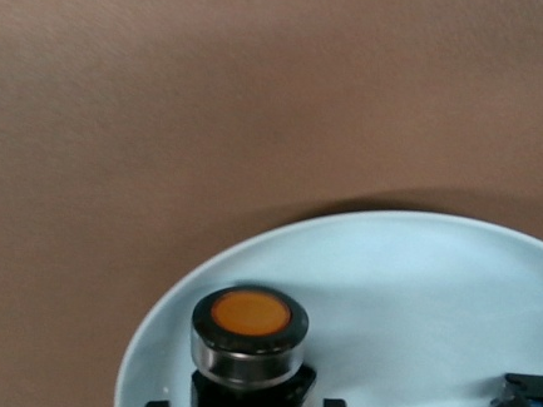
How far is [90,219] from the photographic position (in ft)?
0.509

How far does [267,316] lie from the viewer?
141 mm

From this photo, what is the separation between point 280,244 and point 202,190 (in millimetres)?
28

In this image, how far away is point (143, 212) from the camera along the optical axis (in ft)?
0.497

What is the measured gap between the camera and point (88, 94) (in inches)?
5.53

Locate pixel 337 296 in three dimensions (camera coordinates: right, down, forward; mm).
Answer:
(21, 29, 150)

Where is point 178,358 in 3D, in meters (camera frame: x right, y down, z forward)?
(-0.032, 0.053, 0.163)

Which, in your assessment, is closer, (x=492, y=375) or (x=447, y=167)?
(x=447, y=167)

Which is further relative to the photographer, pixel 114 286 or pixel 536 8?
pixel 114 286

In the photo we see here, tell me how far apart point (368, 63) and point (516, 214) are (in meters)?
0.060

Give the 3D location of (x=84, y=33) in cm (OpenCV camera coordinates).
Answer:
(-5.0, -4.6, 13.4)

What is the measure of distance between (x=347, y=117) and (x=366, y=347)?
75mm

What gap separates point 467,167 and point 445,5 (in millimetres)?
42

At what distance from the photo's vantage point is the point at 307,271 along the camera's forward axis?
14.7 centimetres

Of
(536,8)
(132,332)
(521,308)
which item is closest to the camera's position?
(536,8)

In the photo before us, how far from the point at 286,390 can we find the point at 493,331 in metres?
0.068

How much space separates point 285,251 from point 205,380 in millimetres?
45

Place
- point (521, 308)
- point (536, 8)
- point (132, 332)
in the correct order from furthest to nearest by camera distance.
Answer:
point (132, 332)
point (521, 308)
point (536, 8)

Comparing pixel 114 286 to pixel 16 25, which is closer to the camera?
pixel 16 25

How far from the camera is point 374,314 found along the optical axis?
0.496ft

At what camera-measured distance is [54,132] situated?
5.74 inches

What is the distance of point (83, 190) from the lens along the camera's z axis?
0.152 m

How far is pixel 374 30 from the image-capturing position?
0.125m
